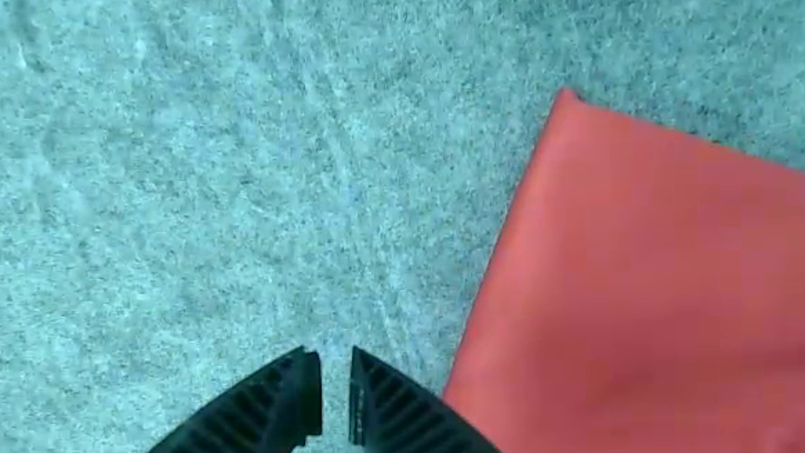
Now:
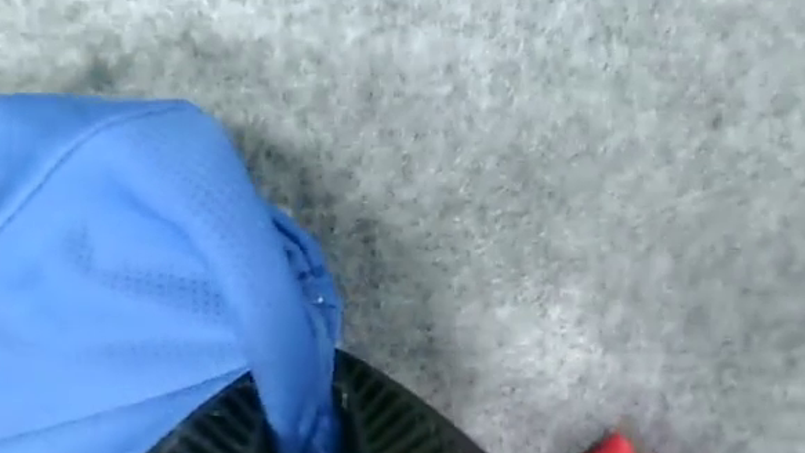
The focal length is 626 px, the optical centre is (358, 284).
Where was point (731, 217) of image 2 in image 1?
out of view
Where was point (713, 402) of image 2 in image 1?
[629, 37]
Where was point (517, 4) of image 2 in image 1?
out of view
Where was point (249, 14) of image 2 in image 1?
out of view
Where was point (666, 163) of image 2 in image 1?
out of view
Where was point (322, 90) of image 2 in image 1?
out of view
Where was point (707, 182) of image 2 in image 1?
out of view
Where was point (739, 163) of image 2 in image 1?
out of view
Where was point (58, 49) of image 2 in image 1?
out of view
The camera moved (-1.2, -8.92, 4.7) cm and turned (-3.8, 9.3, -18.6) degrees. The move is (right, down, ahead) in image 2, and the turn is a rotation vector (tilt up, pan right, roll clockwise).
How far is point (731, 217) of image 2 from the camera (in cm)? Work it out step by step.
Match in image 1: out of view, so can't triangulate
Estimated depth ≈ 13.1 cm
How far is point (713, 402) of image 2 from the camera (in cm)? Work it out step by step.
Match in image 1: (629, 37)
Lens distortion: small
Corrected for the turn = (629, 37) rotated by (3.8, -9.3, 18.6) degrees = (589, 87)
Parallax in y = 87 − 402 = -315 px
Pixels from centre = 87 − 284 = -197 px
Depth = (focal length × move down − pixels from centre × move ahead) ÷ parallax = (626 × (-8.92) − (-197) × 4.7) ÷ (-315) = (-5583.92 − (-925.9)) ÷ (-315) = -4658.02 ÷ (-315) = 14.8 cm
